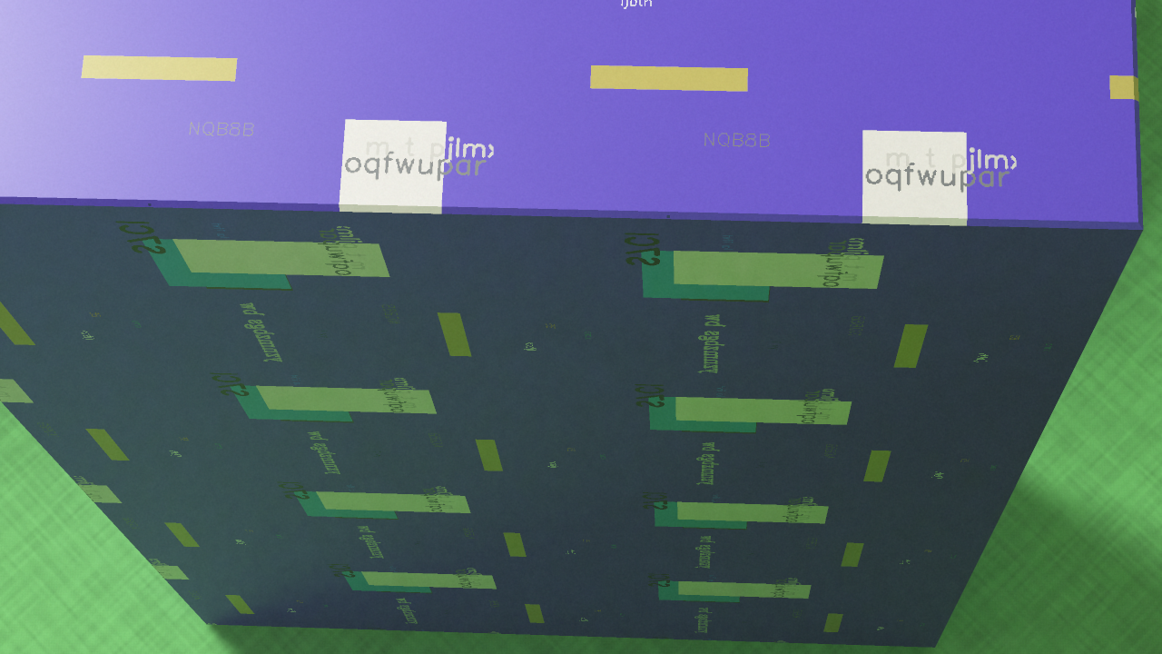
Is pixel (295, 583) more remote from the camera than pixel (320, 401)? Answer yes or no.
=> yes
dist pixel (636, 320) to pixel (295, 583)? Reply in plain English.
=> I'd say 21.9 cm.
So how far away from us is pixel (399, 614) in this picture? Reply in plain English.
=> Depth: 61.0 cm.
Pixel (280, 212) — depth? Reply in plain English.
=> It's 34.5 cm away.
